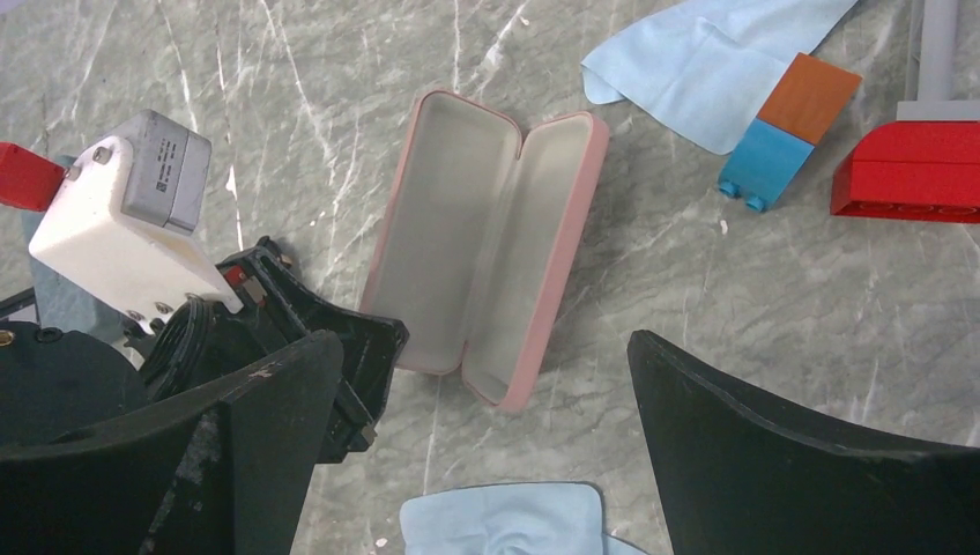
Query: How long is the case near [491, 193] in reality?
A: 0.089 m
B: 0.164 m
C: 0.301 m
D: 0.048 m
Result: B
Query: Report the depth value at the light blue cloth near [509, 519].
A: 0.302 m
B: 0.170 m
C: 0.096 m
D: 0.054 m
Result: A
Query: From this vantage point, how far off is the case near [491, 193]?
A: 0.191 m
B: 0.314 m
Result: B
